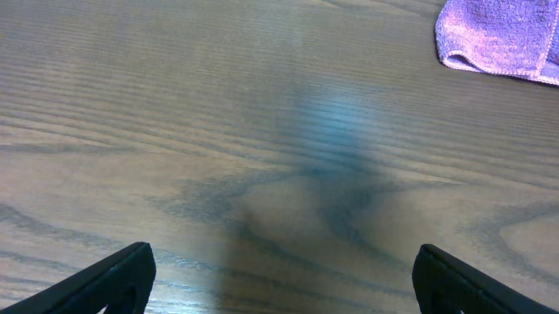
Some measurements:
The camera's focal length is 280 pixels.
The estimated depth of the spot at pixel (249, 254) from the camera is nineteen centimetres.
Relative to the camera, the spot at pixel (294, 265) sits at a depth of nineteen centimetres.
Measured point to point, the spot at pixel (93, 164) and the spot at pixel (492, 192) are thirty centimetres apart.
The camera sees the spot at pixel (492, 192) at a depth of twenty-two centimetres.
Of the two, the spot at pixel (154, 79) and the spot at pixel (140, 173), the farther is the spot at pixel (154, 79).
